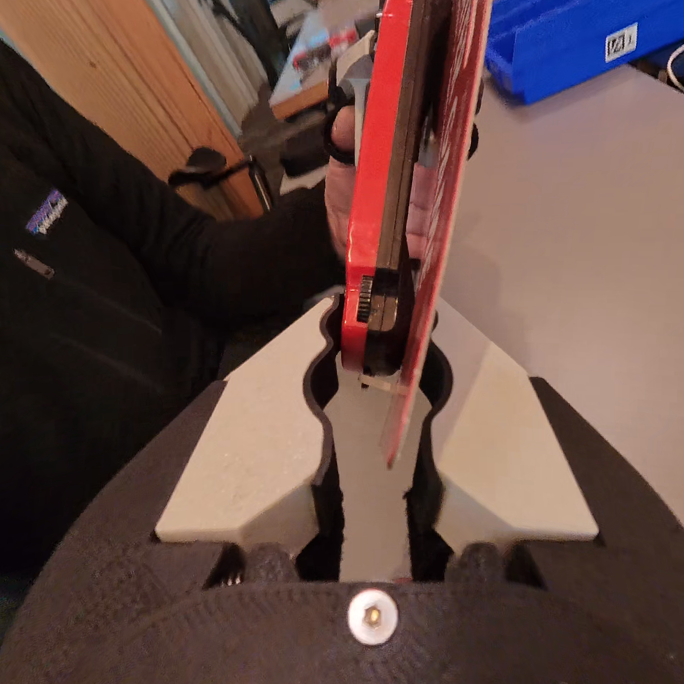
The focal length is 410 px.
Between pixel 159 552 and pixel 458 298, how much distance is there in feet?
1.246

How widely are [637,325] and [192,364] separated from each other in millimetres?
420

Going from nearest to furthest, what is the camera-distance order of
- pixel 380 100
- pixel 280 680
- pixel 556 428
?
1. pixel 280 680
2. pixel 556 428
3. pixel 380 100

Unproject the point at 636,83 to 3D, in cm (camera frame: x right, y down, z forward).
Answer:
(39.5, -34.5, 50.4)

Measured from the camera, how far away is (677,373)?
0.867 feet

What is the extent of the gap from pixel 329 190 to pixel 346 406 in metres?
0.189

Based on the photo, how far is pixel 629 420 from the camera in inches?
10.28

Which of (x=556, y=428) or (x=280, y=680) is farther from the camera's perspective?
(x=556, y=428)

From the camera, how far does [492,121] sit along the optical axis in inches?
23.86

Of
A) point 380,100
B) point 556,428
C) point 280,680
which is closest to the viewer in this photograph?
point 280,680

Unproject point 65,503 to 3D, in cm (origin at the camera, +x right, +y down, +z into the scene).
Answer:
(-21.4, 12.6, 34.8)

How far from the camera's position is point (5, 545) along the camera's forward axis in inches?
12.75

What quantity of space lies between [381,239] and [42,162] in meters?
0.424

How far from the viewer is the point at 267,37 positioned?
10.804ft

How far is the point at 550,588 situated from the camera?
2.13 inches

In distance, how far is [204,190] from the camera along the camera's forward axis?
0.838 metres

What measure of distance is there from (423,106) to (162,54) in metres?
0.916

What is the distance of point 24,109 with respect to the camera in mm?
399

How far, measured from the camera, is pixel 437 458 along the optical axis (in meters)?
0.073

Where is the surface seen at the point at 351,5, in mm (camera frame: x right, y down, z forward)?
(43, -1123, 1348)

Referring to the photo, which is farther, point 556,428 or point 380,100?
point 380,100

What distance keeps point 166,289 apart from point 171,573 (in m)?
0.478
